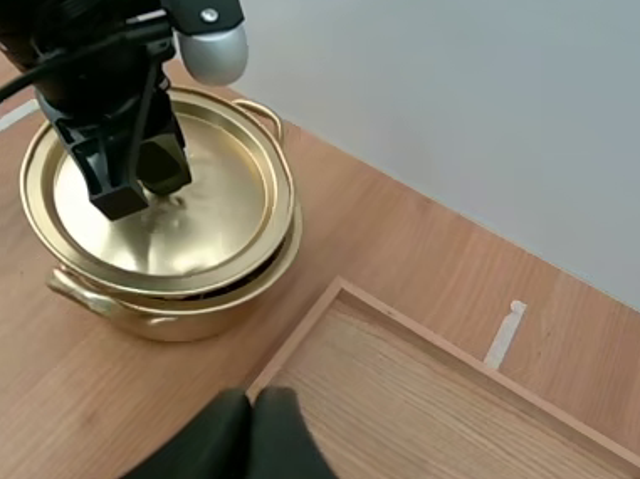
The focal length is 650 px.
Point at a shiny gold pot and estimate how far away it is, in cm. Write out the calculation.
Position in the image: (175, 271)
Edge pixels: (50, 251), (293, 184)
Size in pixels = √((293 - 50)² + (251 - 184)²) = 252 px
Actual size ≈ 16.3 cm
Distance from the camera = focal length × actual size / size in pixels = 650 × 16.3 / 252 = 42.0 cm
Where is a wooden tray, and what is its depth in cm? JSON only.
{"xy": [472, 468], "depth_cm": 42.3}
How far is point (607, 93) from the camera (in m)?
0.448
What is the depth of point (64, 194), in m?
0.413
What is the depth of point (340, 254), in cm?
52.8
